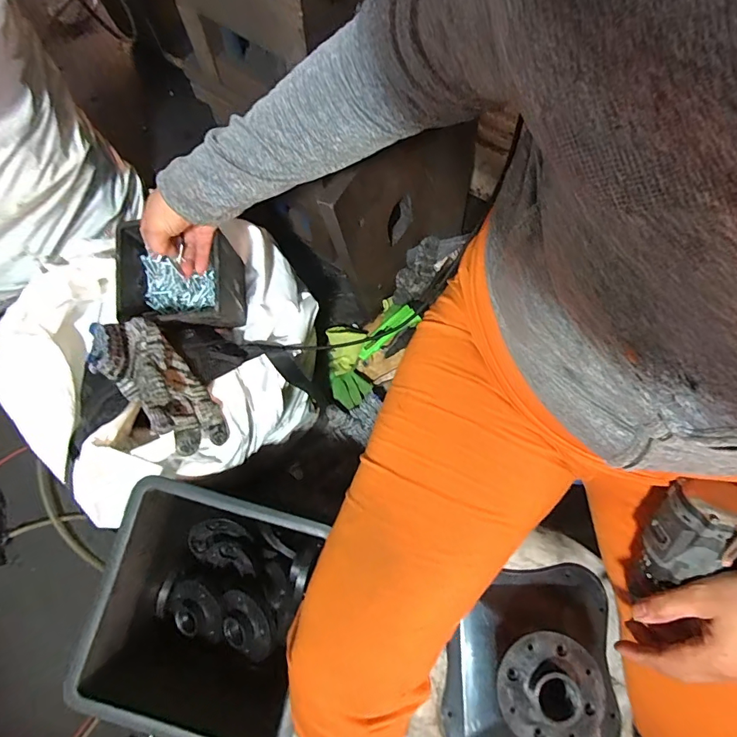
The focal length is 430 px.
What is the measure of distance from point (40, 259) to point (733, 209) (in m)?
0.849

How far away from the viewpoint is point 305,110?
14.11 inches

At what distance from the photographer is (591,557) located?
49.8 cm

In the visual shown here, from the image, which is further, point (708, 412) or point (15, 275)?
point (15, 275)

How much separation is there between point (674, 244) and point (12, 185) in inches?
29.74

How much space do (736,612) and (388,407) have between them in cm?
31.6

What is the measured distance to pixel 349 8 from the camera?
1.494ft

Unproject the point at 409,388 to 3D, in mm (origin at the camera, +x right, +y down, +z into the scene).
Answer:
(42, 21, 440)

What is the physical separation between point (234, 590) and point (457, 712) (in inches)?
12.75

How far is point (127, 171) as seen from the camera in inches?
31.52

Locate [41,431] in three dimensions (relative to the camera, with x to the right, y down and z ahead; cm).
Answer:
(-42.5, 8.2, 55.9)

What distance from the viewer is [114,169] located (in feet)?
2.489

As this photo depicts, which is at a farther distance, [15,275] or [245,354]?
[15,275]

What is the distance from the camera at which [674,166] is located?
157 millimetres

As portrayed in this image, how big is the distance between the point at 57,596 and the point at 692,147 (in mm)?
1083

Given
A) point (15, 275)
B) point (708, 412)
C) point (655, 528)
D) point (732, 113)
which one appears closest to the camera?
point (732, 113)

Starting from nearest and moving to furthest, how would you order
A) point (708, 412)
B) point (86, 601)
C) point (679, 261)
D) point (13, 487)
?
point (679, 261), point (708, 412), point (13, 487), point (86, 601)

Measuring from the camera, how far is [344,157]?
1.303 ft

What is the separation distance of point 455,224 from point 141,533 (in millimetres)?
693

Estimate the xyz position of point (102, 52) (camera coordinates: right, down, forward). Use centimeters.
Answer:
(-65.8, -78.3, 106.5)

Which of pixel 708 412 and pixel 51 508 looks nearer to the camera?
pixel 708 412

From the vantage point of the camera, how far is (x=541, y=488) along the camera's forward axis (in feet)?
1.372

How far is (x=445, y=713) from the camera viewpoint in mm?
459
